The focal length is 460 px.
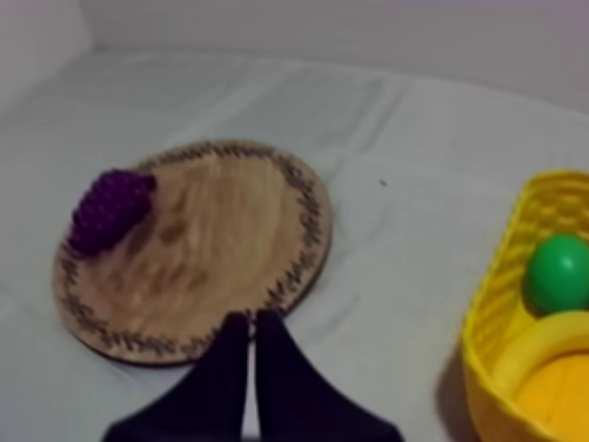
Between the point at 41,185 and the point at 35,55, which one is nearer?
the point at 41,185

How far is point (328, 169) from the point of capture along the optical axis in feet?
1.710

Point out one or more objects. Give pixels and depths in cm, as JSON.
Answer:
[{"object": "banana", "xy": [555, 343], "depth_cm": 29.6}, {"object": "green fruit", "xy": [563, 273], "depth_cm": 31.4}]

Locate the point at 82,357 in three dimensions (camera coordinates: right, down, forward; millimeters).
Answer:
(-196, 128, 380)

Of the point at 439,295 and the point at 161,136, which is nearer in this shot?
the point at 439,295

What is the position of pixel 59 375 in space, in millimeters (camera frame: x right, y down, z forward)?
(-217, 145, 368)

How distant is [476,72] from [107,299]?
1.857ft

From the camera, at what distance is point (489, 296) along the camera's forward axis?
0.933 feet

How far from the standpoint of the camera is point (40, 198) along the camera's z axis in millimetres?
570

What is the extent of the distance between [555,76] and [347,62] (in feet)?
1.068

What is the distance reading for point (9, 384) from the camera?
0.362 meters

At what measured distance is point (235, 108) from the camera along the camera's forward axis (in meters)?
0.645

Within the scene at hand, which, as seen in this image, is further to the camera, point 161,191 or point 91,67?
point 91,67

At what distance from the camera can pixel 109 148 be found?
0.627 m

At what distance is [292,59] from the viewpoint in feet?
2.427

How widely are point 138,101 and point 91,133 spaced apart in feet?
0.323

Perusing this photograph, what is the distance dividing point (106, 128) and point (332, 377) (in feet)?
1.755

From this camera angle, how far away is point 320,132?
57.7 centimetres
